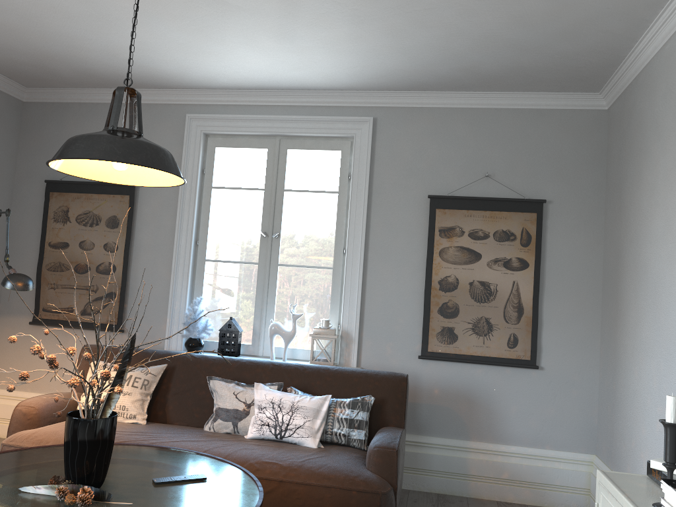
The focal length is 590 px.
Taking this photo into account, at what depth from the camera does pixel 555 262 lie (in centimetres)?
395

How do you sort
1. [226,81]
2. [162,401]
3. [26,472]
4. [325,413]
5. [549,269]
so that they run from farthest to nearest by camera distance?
1. [226,81]
2. [549,269]
3. [162,401]
4. [325,413]
5. [26,472]

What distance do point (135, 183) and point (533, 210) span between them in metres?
2.64

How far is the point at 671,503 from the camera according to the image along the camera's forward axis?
1432 mm

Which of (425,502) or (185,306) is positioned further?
(185,306)

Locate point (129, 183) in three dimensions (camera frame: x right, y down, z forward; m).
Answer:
(-0.88, -0.28, 2.48)

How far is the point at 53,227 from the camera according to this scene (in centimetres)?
456

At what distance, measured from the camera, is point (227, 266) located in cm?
439

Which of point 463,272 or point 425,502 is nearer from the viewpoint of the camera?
point 425,502

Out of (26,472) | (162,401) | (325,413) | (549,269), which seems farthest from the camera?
(549,269)

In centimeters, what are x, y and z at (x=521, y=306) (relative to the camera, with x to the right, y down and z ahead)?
(123, 38, 392)

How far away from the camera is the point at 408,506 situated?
3621 mm

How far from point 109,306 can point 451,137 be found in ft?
9.27

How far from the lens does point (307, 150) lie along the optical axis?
14.3ft

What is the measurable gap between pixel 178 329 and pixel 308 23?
2.38 metres

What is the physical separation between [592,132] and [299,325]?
244cm

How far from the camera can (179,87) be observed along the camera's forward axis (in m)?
4.41

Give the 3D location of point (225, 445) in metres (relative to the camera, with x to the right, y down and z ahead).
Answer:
(-0.59, 1.02, 3.05)

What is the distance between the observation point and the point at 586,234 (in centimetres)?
393

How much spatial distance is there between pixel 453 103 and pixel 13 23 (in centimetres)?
285

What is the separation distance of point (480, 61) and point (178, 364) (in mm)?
2650

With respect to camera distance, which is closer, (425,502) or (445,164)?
(425,502)

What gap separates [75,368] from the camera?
215 cm
